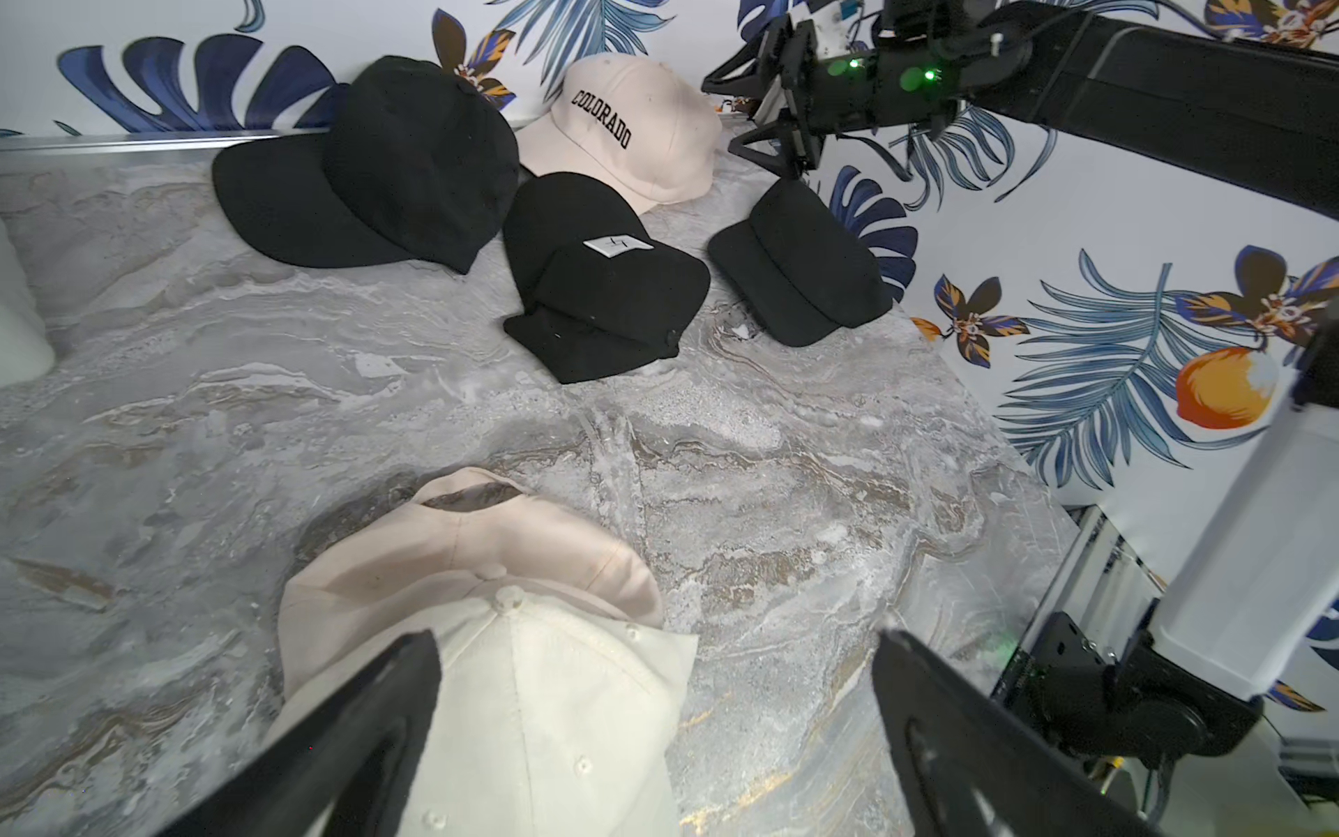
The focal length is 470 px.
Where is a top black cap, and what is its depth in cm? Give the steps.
Location: (802, 268)
Opposite edges: (750, 213), (849, 326)
Size in the image = sqrt((849 - 750)**2 + (326 - 213)**2) = 150 px
Actual size ~ 18.3 cm
Distance = focal length * actual size / size in the image = 470 * 18.3 / 150 = 57.3 cm
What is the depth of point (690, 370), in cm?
47.6
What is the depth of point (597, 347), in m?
0.395
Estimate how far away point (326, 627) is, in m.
0.232
